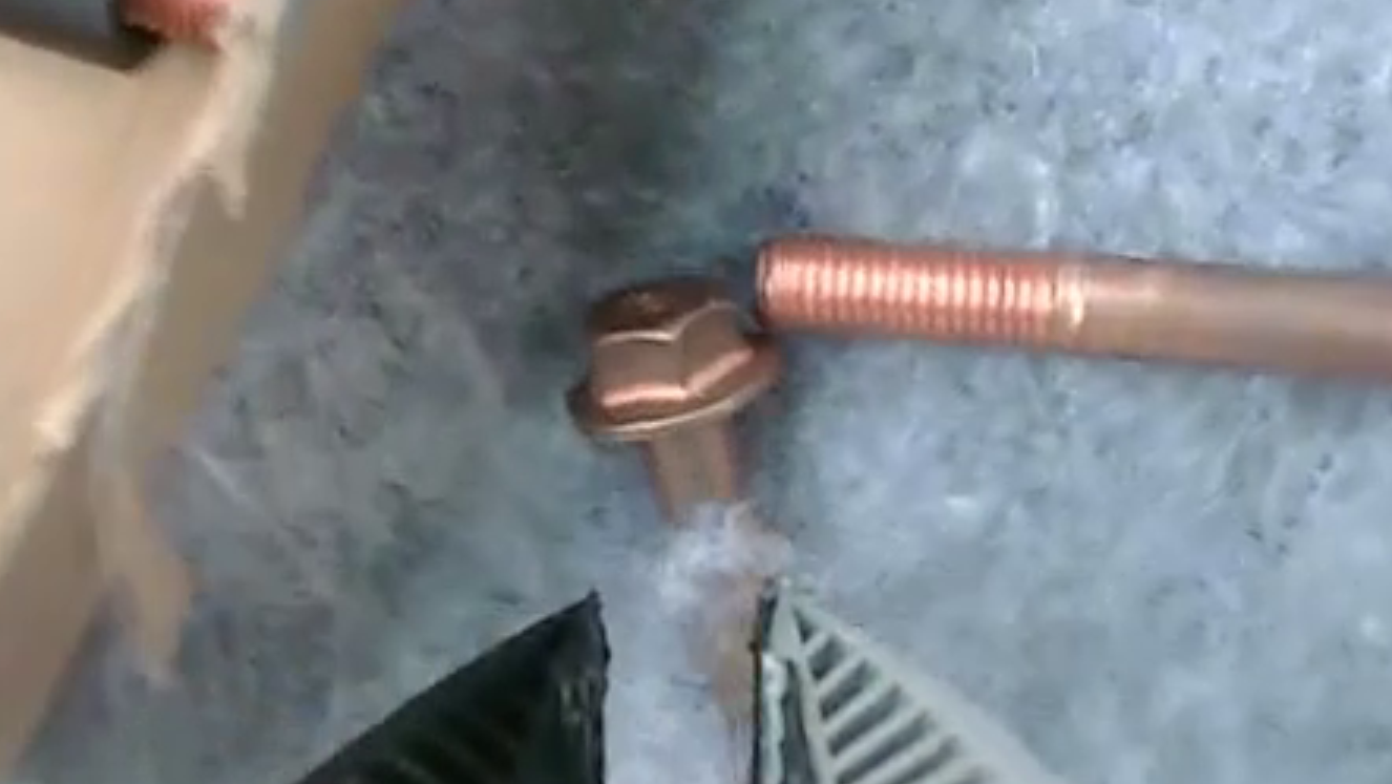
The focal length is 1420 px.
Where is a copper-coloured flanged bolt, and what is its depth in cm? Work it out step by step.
Pixel: (675, 357)
Edges: (597, 302), (735, 445)
Apparent span = √((735 − 597)² + (445 − 302)²) = 199 px
Physical span ≈ 1.9 cm
Depth = focal length × physical span / apparent span = 1420 × 1.9 / 199 = 13.6 cm
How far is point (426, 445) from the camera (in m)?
0.15
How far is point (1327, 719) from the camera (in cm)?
15.2
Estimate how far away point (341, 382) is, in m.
0.15
